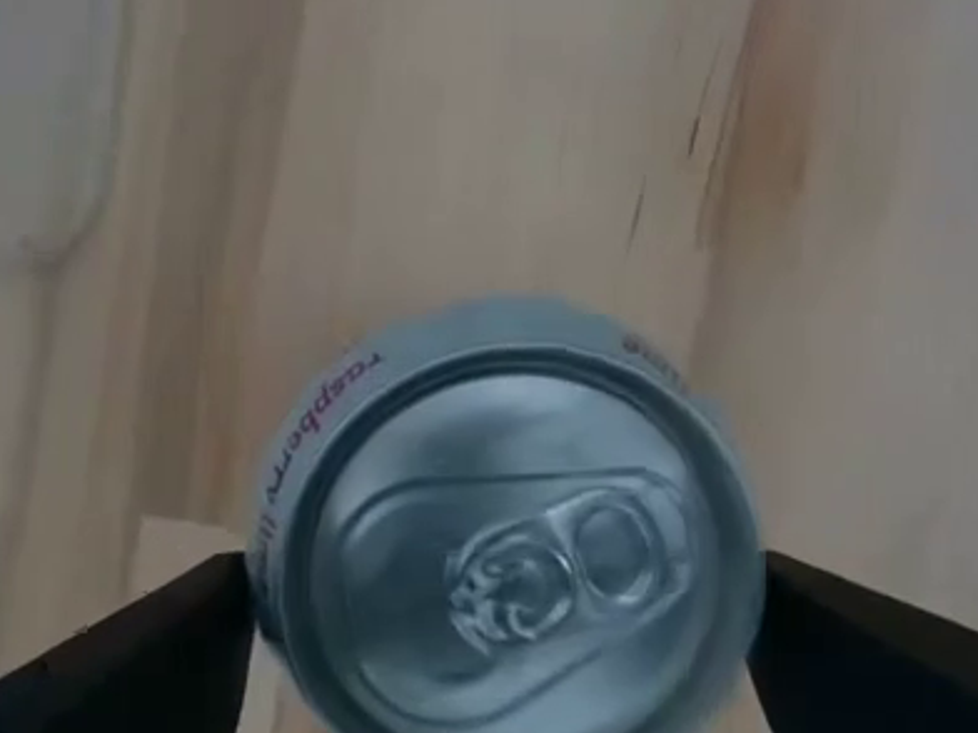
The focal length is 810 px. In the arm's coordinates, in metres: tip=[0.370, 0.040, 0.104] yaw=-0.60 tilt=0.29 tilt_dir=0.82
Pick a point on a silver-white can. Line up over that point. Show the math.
Silver-white can: at (502, 557)
Going straight down, the gripper lands at: (487, 592)
Offset right in the picture ≈ -0.001 m
Offset up in the picture ≈ 0.009 m
Picture right, in the arm's axes = (cos(yaw), sin(yaw)) = (cos(-0.60), sin(-0.60)) = (0.825, -0.565)
Picture up, in the arm's axes = (-sin(yaw), cos(yaw)) = (0.565, 0.825)
Move = offset right × picture right + offset up × picture up = -0.001 × (0.825, -0.565) + 0.009 × (0.565, 0.825) = (0.004, 0.008) m
New position = tip + move = (0.370, 0.040) + (0.004, 0.008) = (0.374, 0.048) m
Distance to move = √(0.004² + 0.008²) = 0.009 m
Lined up already (within 0.02 m)? 0.009 < 0.02, so yes
